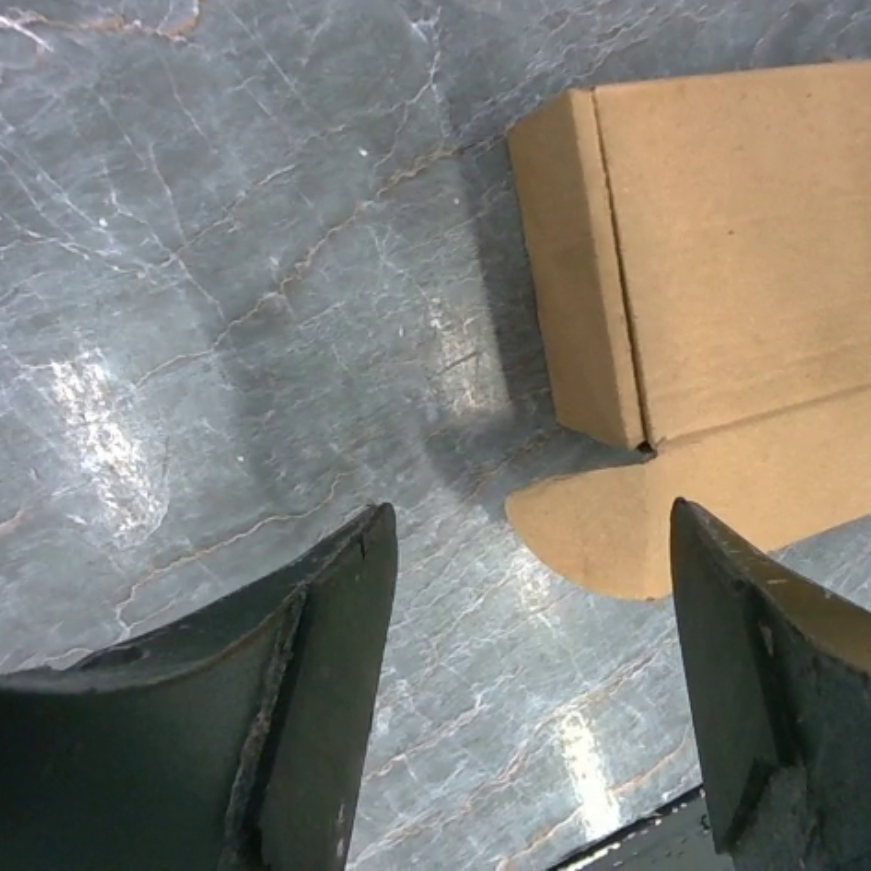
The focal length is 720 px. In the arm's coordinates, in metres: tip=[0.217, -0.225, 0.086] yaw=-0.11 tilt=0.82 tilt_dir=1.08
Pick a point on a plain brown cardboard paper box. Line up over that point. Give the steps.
Plain brown cardboard paper box: pixel (814, 277)
Going straight down, the gripper lands at: (437, 464)
Offset right in the picture ≈ 0.095 m
Offset up in the picture ≈ 0.055 m
Picture right, in the arm's axes = (cos(yaw), sin(yaw)) = (cos(-0.11), sin(-0.11)) = (0.994, -0.110)
Picture up, in the arm's axes = (-sin(yaw), cos(yaw)) = (0.110, 0.994)
Move = offset right × picture right + offset up × picture up = 0.095 × (0.994, -0.110) + 0.055 × (0.110, 0.994) = (0.100, 0.044) m
Goal = tip + move = (0.217, -0.225) + (0.100, 0.044) = (0.317, -0.181) m
Distance to move = √(0.100² + 0.044²) = 0.109 m
Lined up before moving (within 0.02 m)? 0.109 ≥ 0.02, so no
